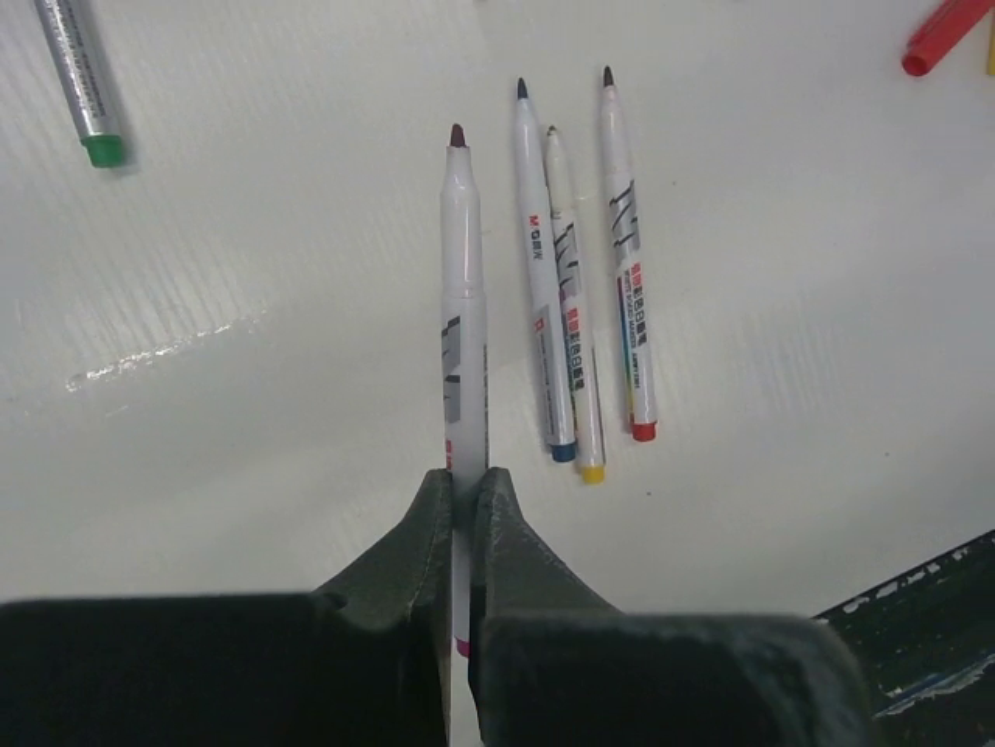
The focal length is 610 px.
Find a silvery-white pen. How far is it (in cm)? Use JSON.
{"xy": [534, 198], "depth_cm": 20.7}
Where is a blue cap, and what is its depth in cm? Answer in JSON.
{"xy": [565, 452], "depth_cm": 22.5}
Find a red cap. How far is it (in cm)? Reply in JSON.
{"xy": [644, 431], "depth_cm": 23.1}
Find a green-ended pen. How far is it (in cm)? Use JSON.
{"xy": [73, 50], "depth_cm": 17.2}
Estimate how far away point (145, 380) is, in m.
0.197
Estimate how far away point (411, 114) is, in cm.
19.9
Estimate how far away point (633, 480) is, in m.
0.243
